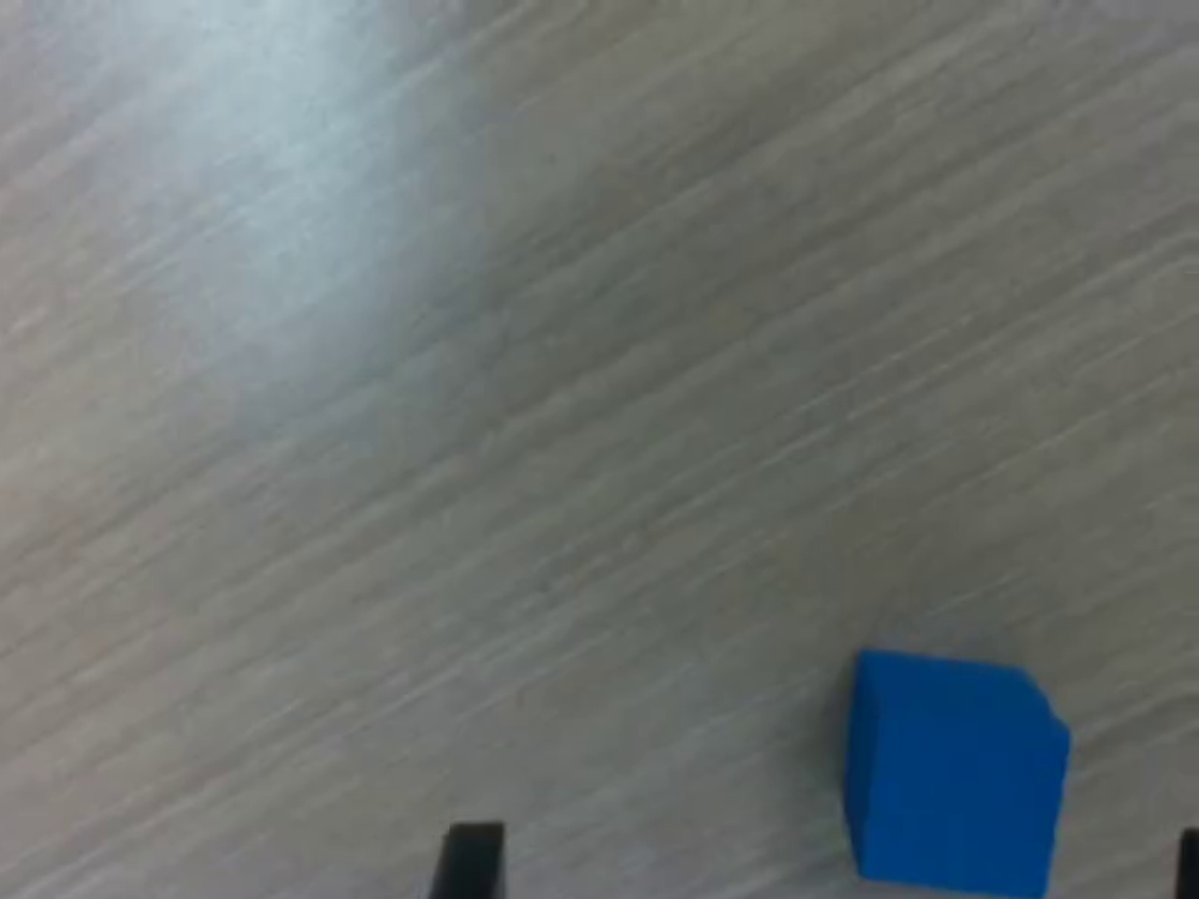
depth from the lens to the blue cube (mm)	155
